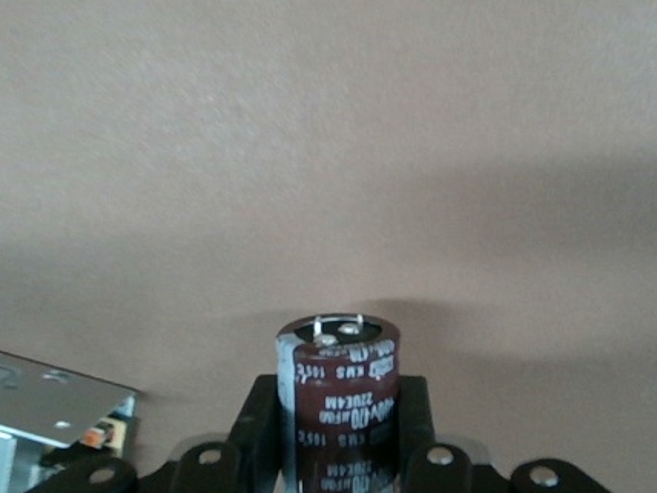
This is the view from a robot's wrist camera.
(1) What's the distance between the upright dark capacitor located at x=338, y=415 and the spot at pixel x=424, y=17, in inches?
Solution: About 4.6 in
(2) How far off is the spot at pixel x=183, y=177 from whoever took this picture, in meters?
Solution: About 0.194 m
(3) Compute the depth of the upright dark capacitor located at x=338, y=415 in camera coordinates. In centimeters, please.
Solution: About 13.5 cm
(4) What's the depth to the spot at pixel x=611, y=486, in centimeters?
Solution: About 18.7 cm
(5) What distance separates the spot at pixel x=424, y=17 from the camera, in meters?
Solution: About 0.173 m
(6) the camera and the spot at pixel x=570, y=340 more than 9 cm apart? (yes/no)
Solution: Yes
